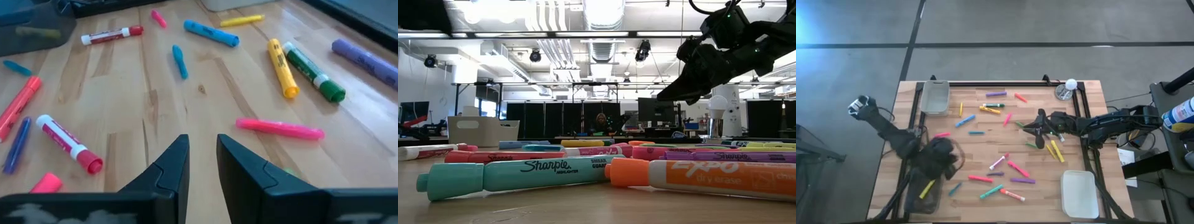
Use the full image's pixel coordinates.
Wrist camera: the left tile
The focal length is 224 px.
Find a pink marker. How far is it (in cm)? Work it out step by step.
Location: (280, 128)
Edges: (236, 121), (324, 136)
Apparent span = √((324 - 236)² + (136 - 121)²) = 89 px
Real span ≈ 9.0 cm
Distance from the camera = focal length × real span / apparent span = 224 × 9.0 / 89 = 22.7 cm
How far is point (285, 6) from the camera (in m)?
0.465
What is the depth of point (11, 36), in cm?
42.4
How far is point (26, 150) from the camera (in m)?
0.266
